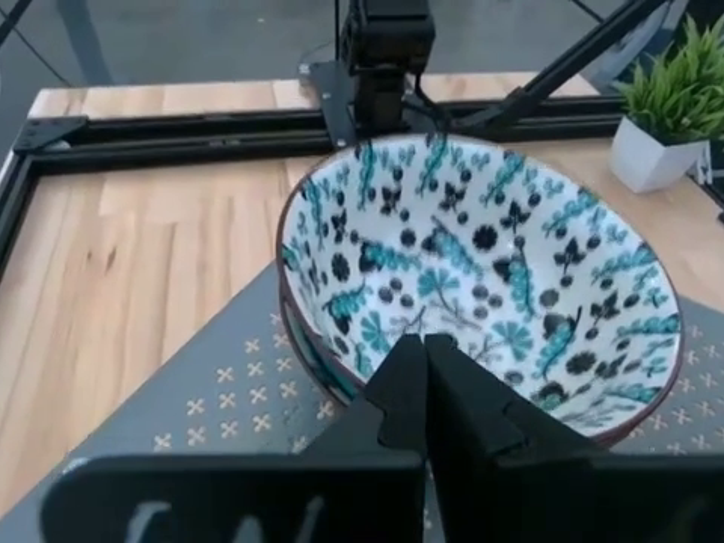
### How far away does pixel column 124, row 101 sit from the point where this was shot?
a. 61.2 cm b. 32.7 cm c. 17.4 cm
a. 61.2 cm

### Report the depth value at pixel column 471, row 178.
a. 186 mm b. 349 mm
a. 186 mm

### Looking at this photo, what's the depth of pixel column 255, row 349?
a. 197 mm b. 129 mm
a. 197 mm

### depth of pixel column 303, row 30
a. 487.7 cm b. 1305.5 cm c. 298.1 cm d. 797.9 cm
c. 298.1 cm

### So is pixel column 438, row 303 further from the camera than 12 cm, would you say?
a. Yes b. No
a. Yes

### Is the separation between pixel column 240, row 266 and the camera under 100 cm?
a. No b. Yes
b. Yes

